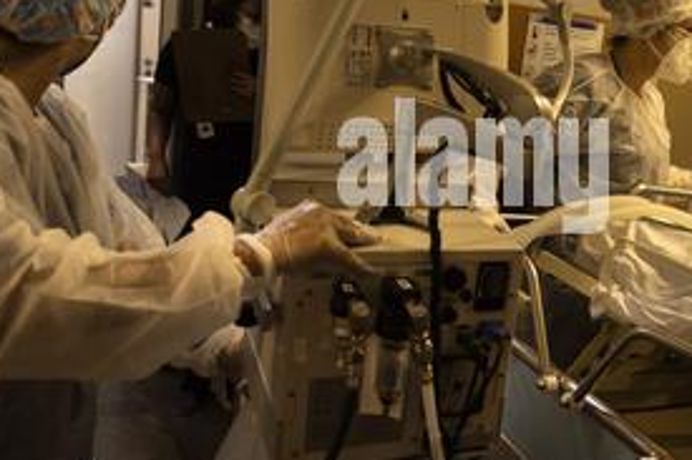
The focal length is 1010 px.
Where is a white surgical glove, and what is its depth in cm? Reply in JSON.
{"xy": [315, 240], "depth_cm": 144.7}
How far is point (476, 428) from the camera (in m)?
1.660
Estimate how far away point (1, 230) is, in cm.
133.9
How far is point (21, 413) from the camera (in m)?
1.582
